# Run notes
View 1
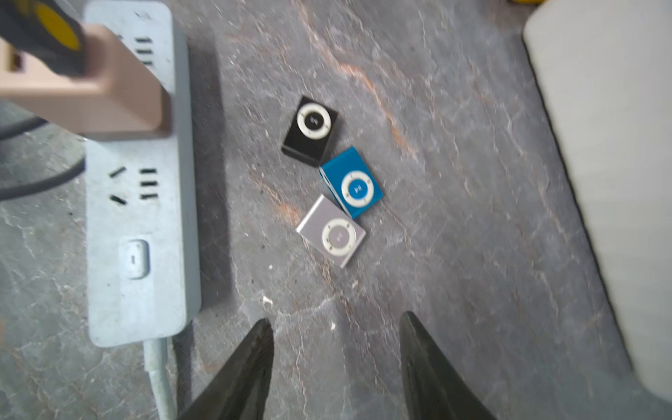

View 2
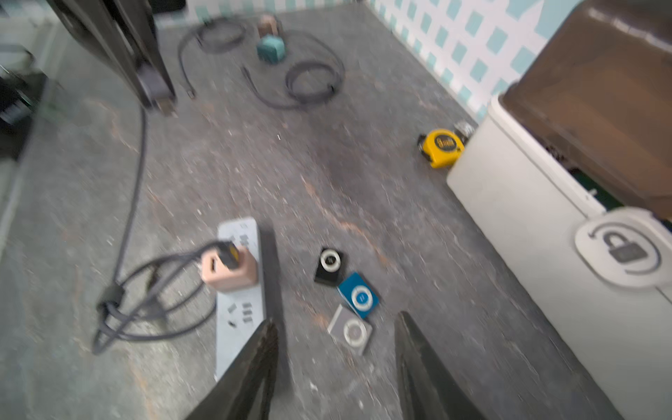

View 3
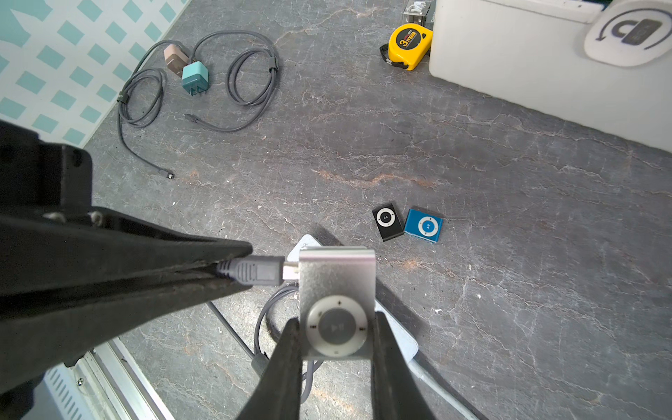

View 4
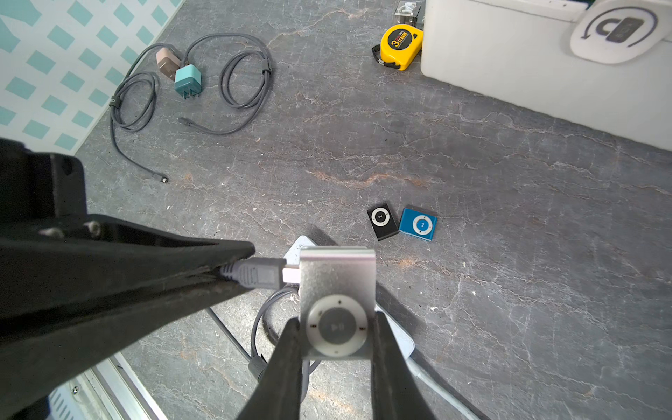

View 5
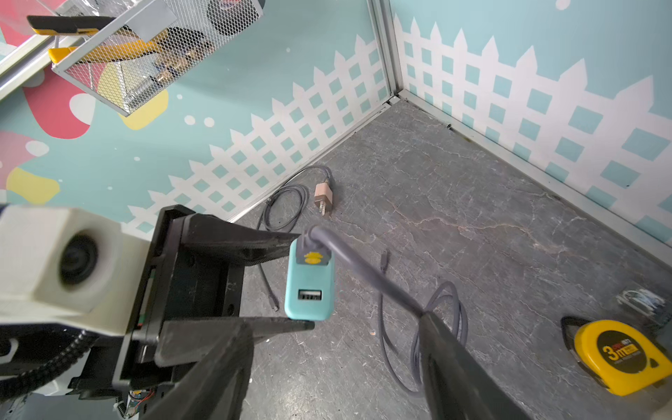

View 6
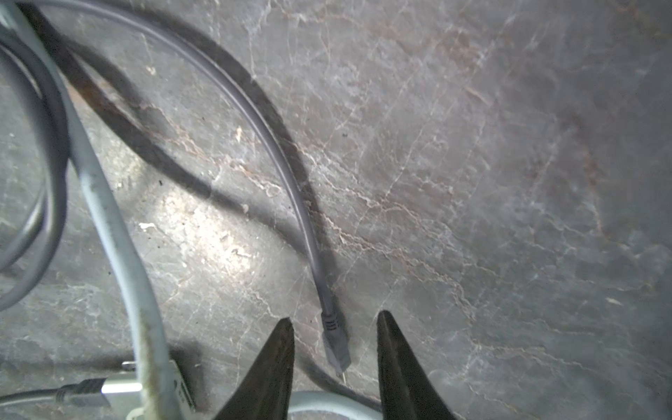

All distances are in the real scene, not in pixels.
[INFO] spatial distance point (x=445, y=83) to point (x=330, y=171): 5.6 cm
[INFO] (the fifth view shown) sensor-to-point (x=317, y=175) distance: 57.7 cm
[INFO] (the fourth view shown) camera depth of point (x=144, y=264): 7.7 cm
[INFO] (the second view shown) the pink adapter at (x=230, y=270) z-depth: 20.6 cm
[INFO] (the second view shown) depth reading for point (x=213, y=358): 23.7 cm
